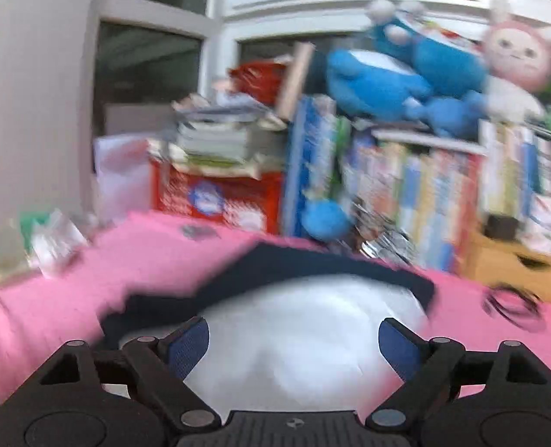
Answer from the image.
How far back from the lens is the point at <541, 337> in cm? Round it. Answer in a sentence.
The camera sees the point at <541, 337> at a depth of 33 centimetres.
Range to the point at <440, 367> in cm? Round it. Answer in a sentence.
Along the camera's viewing axis, the point at <440, 367> is 7 centimetres out.
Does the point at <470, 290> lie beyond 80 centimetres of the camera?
nope
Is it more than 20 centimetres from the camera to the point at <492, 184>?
yep
